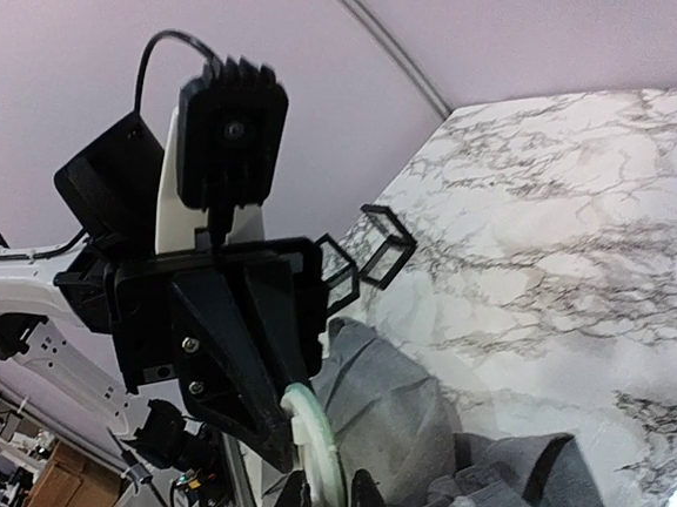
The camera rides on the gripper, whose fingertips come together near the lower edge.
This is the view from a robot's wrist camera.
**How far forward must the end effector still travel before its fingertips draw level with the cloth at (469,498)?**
5.4cm

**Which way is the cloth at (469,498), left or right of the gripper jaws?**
right

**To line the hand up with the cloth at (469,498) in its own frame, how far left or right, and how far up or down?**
right 7.7cm, down 9.5cm

